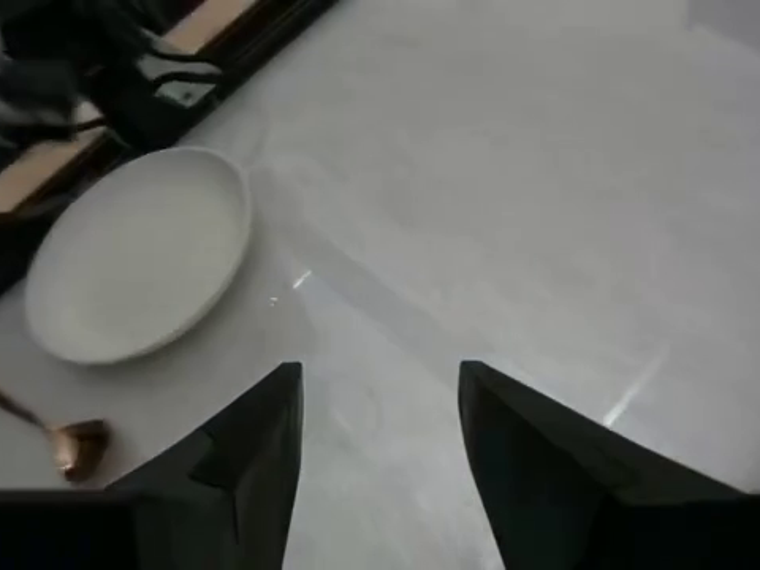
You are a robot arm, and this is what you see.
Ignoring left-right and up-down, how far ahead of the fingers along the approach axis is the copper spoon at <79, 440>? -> 0.172 metres more.
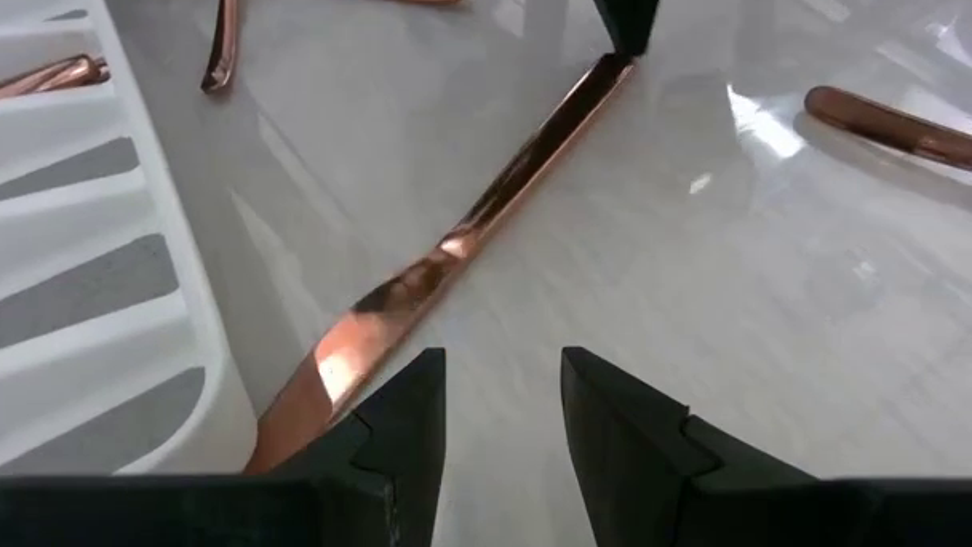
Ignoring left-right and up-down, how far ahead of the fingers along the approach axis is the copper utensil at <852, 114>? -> 0.098 metres more.
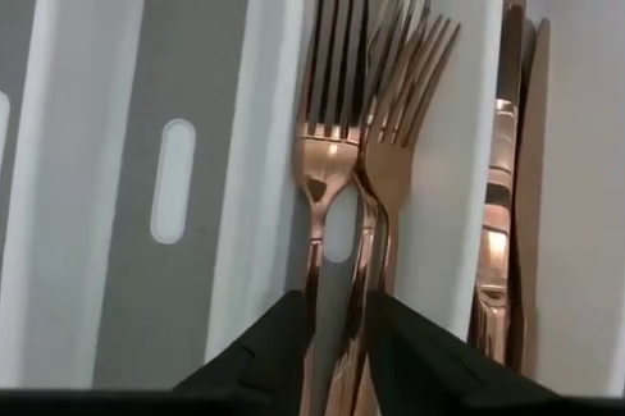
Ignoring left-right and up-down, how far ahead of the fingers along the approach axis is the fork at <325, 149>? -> 0.029 metres more.
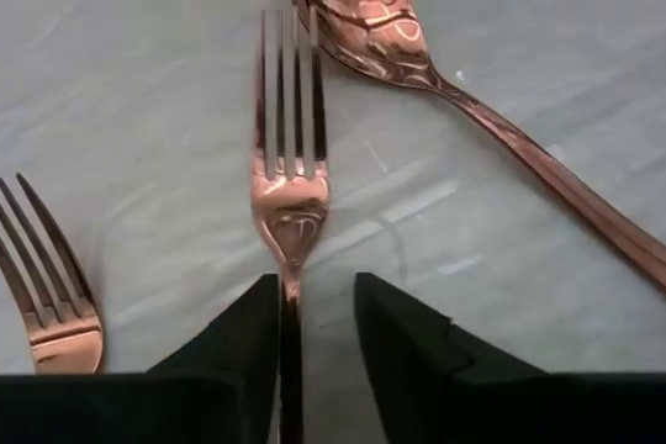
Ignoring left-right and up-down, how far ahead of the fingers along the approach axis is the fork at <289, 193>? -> 0.012 metres more.
